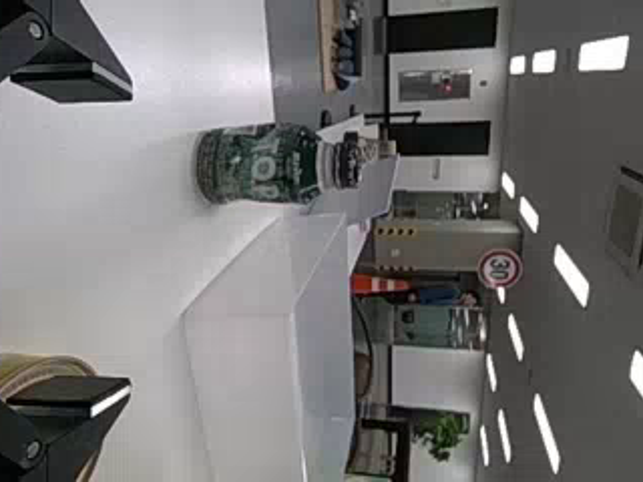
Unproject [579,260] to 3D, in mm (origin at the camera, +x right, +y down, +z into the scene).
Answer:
(2789, 206, 4602)

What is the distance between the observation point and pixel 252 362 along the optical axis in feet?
1.120

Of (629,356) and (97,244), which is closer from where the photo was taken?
(97,244)

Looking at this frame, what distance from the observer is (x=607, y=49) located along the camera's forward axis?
158.62 inches

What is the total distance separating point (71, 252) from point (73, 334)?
0.045 m

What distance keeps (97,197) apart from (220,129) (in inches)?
5.99

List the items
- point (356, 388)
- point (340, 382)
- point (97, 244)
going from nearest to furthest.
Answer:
point (97, 244)
point (340, 382)
point (356, 388)

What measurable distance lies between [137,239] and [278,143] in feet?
0.424

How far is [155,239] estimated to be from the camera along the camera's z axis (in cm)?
31.0

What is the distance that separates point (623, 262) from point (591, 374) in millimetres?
1305

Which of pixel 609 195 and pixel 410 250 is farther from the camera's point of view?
pixel 410 250

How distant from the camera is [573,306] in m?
4.738

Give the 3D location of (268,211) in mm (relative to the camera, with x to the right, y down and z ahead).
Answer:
(-65, -36, 535)

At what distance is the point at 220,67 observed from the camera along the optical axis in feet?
1.315

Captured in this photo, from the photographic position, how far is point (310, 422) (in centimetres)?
65.2

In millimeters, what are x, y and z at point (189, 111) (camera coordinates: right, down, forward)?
(-106, -104, 351)

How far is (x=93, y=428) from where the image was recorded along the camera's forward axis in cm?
12.6

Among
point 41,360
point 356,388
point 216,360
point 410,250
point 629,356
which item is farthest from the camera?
point 410,250

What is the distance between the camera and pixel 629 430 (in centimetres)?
351.4

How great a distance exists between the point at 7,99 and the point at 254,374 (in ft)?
0.792

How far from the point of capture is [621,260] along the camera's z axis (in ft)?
12.170

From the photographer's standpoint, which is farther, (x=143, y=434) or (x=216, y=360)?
(x=216, y=360)

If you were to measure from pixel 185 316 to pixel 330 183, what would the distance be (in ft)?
0.512
